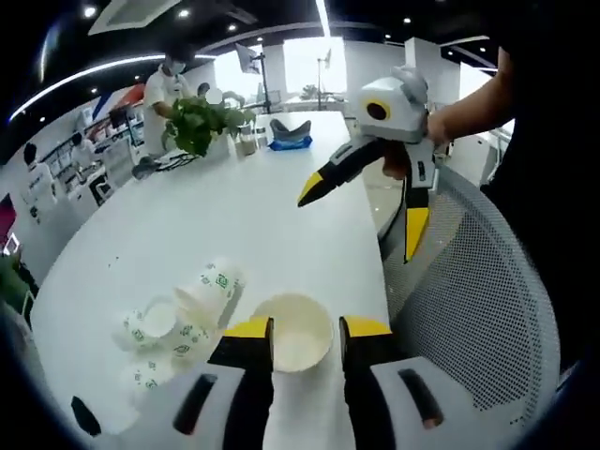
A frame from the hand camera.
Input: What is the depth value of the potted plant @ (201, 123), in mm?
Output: It's 571 mm away.
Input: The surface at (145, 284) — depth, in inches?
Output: That's 11.2 in.
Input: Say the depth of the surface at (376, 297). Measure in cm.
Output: About 26.2 cm.
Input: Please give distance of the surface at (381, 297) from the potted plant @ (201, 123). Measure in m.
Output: Just about 0.739 m.
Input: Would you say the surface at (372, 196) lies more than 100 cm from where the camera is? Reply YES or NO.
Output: YES
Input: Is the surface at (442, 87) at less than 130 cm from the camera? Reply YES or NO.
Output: NO
